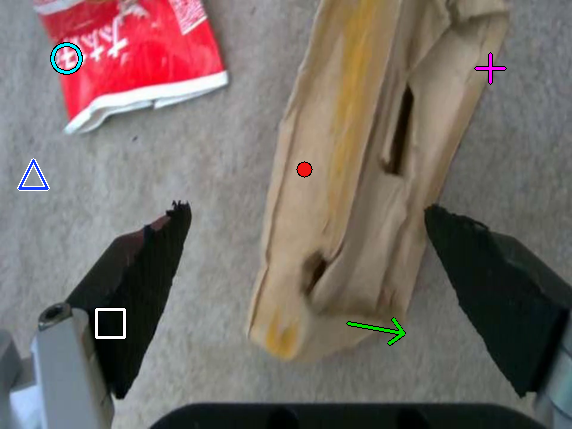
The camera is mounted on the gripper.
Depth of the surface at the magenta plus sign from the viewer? 6.1 in.
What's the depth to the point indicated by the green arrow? 6.9 in.
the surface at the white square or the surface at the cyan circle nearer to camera The surface at the white square.
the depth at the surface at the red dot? 5.8 in.
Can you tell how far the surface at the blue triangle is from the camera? 12.1 in.
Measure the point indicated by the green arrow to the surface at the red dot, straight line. 3.9 in.
